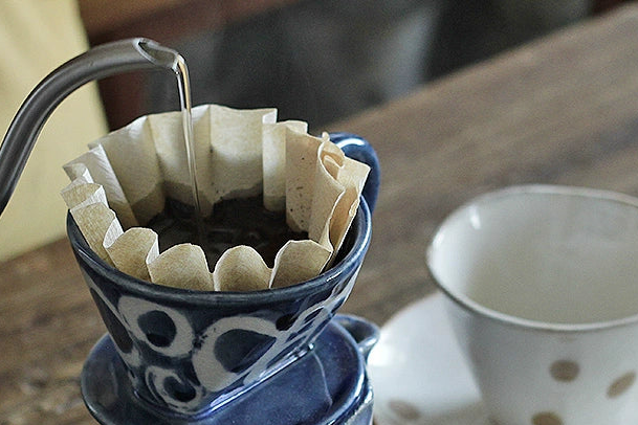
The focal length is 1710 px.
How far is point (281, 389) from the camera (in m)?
0.570
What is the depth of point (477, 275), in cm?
73.5
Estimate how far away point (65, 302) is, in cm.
80.1
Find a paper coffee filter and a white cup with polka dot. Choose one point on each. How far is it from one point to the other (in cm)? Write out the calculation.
Paper coffee filter: pixel (221, 174), depth ~ 57.6 cm
White cup with polka dot: pixel (564, 303), depth ~ 75.0 cm
Gap across the image ~ 13.7 cm
Depth gap = 75.0 - 57.6 = 17.4 cm
Straight-line distance = sqrt(gap across the image**2 + depth gap**2) = sqrt(13.7**2 + 17.4**2) = 22.1 cm
